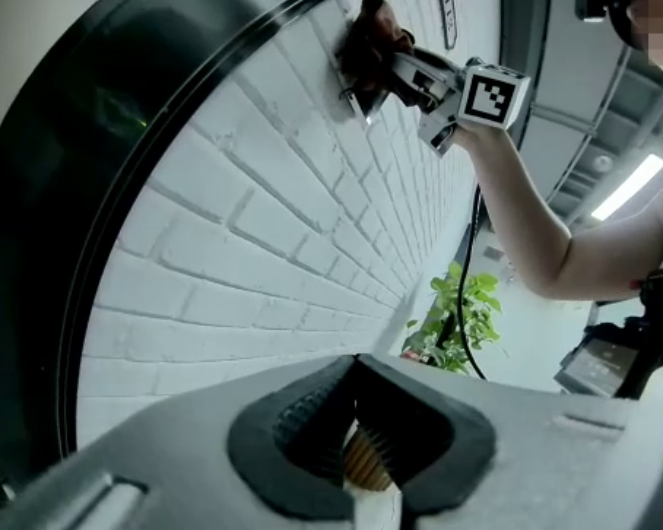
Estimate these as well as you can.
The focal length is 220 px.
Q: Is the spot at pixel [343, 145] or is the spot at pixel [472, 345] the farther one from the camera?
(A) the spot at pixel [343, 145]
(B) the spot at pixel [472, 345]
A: (B)
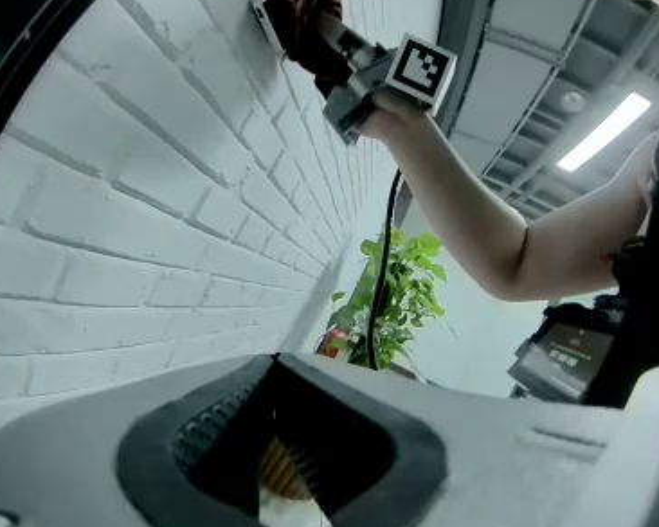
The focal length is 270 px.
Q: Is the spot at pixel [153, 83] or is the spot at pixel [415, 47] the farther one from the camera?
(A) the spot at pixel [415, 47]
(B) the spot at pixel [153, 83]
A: (A)
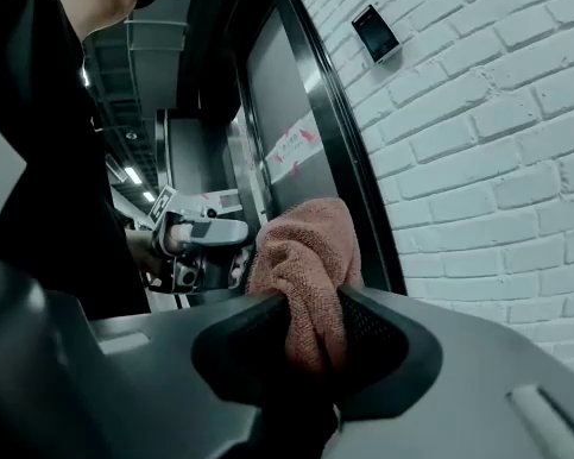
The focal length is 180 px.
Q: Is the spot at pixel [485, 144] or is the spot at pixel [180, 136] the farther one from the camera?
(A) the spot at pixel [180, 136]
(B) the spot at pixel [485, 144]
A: (A)
